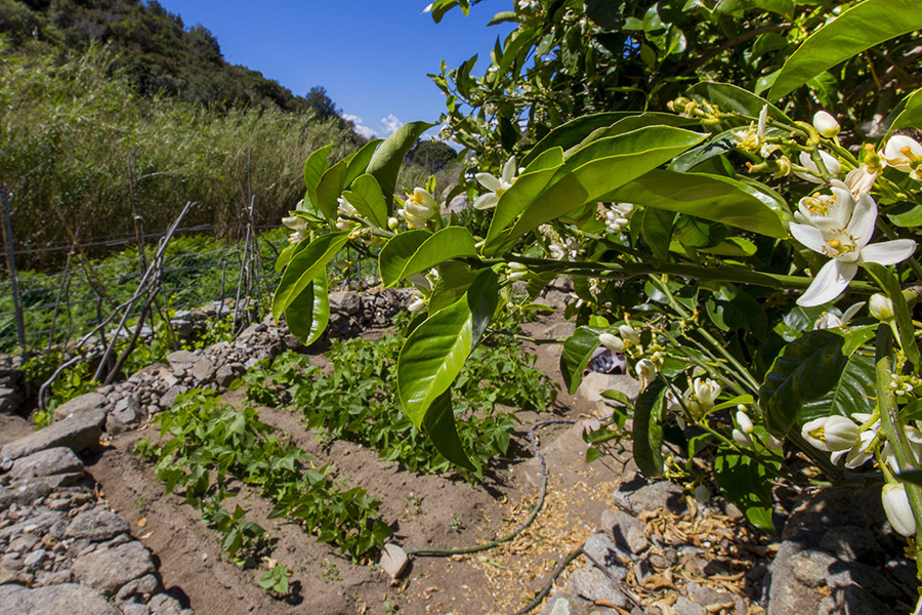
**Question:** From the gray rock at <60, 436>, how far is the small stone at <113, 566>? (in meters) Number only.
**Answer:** 0.96

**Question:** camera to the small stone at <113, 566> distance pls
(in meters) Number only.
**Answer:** 2.21

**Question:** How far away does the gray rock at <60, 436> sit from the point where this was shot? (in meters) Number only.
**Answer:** 2.91

